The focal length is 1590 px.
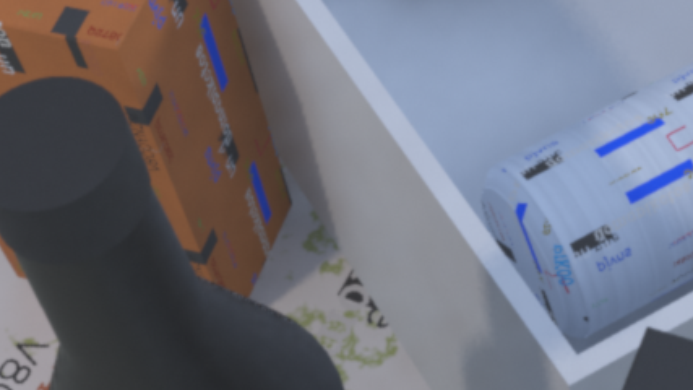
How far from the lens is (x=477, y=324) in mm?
455

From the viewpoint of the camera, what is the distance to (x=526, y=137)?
0.643 m

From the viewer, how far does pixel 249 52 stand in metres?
0.605

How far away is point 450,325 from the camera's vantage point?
494 millimetres

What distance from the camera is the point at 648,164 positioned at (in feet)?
1.784

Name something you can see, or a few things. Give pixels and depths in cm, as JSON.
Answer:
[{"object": "box", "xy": [91, 10], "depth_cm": 48.8}]

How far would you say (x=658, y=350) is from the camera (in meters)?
0.338

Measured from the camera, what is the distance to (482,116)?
0.653m
